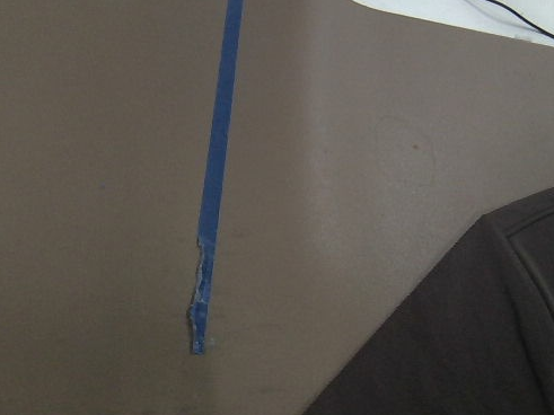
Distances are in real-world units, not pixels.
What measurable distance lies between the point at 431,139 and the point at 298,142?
0.089m

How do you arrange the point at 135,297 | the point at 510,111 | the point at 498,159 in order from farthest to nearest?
the point at 510,111 → the point at 498,159 → the point at 135,297

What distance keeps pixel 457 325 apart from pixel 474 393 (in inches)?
1.37

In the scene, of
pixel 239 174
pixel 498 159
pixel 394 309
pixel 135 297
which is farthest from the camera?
pixel 498 159

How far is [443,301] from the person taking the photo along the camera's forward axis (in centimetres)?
28.1

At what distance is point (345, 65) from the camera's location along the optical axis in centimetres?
35.2

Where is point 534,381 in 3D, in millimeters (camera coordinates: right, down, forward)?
(133, 90, 268)

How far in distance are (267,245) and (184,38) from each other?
148 mm

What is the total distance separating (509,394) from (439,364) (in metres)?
0.039

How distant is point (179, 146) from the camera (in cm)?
29.5

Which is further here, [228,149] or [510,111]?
[510,111]

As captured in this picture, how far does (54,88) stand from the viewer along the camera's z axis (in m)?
0.296

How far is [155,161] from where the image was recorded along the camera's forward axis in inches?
11.25

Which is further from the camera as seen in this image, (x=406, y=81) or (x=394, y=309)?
(x=406, y=81)

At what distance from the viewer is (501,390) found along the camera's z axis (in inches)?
10.33

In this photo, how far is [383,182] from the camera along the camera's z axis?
12.29 inches

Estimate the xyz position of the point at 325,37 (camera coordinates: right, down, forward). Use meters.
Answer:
(0.032, -0.114, 0.360)

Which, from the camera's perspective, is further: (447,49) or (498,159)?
(447,49)

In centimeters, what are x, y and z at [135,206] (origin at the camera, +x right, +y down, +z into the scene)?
(-7.3, 0.0, 27.1)

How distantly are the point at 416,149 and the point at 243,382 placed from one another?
18.1 cm

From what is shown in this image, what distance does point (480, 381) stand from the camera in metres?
0.263

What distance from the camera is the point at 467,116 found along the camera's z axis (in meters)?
0.354

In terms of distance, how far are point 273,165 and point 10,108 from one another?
14.6 centimetres
